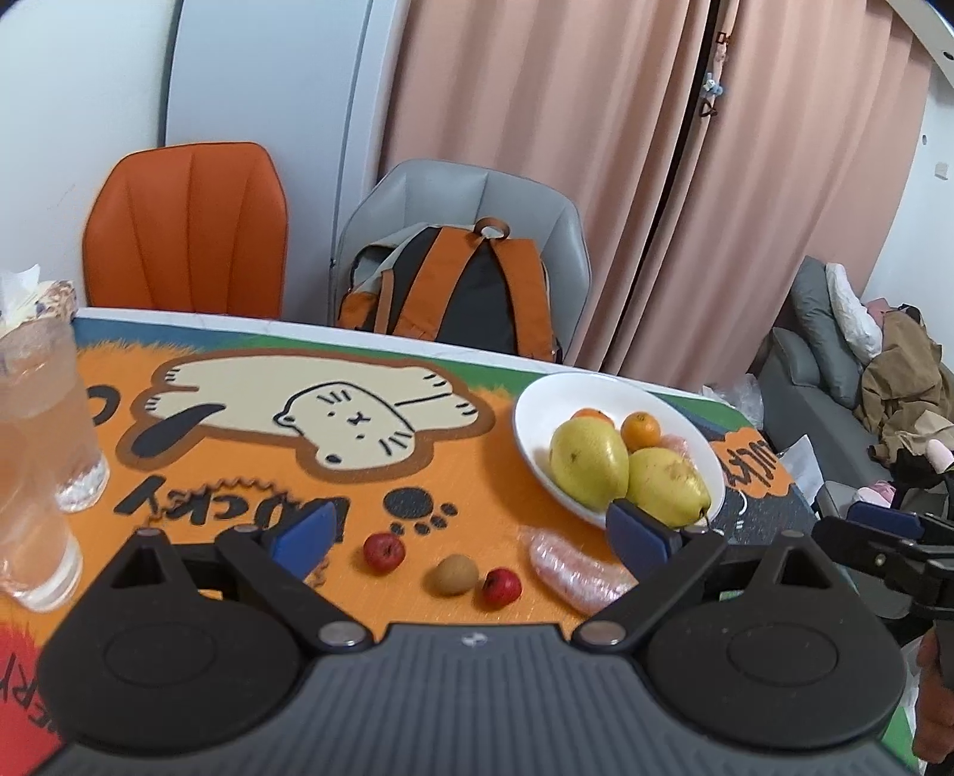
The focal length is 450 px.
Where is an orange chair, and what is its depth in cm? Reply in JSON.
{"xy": [185, 227], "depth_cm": 77.9}
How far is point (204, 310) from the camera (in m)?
0.88
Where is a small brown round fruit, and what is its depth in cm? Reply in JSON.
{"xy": [455, 573], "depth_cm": 25.7}
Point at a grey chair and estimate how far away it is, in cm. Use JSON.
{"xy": [519, 197], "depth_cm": 80.7}
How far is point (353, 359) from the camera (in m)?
0.45
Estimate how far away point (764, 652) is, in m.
0.05
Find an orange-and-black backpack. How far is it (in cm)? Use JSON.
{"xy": [465, 287], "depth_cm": 72.1}
